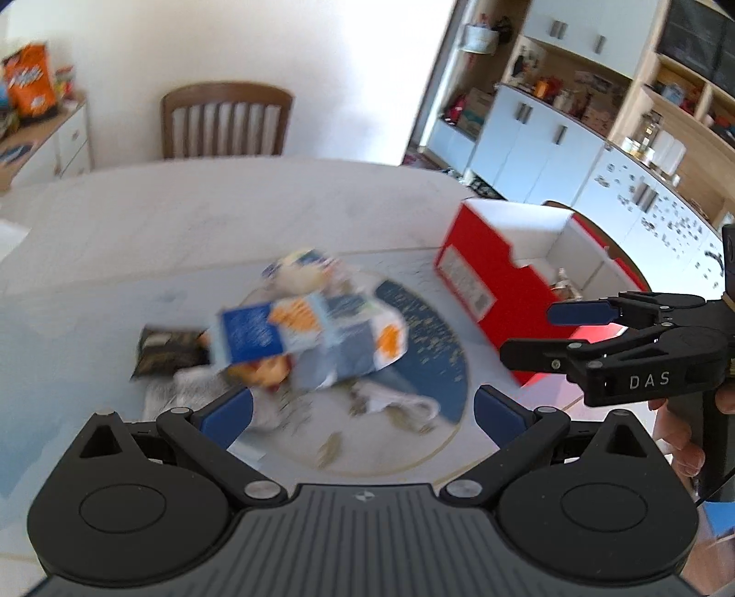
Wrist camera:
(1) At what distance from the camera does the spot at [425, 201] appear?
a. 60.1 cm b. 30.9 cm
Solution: a. 60.1 cm
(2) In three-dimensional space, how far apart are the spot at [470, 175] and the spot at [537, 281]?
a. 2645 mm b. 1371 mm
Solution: a. 2645 mm
